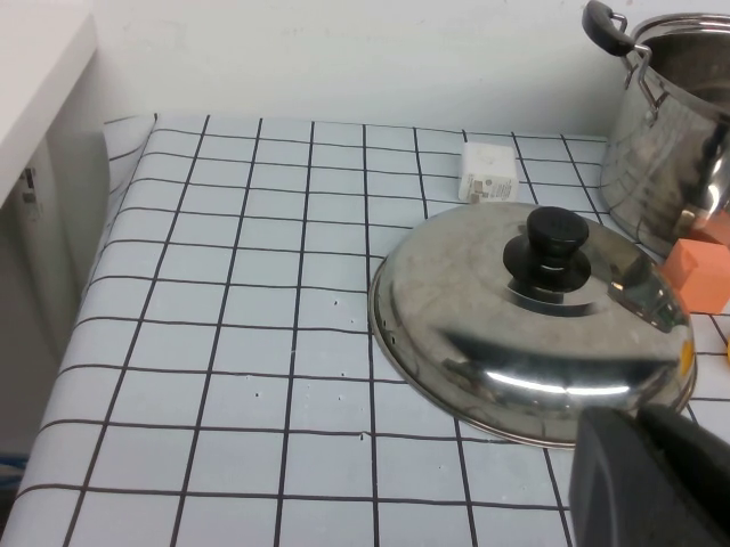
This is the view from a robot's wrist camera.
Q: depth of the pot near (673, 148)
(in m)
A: ~0.487 m
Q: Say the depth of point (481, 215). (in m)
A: ~0.497 m
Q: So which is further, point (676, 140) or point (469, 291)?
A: Point (676, 140)
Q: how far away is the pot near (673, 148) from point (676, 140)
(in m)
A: ~0.007 m
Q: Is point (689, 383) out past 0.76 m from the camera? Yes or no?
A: No
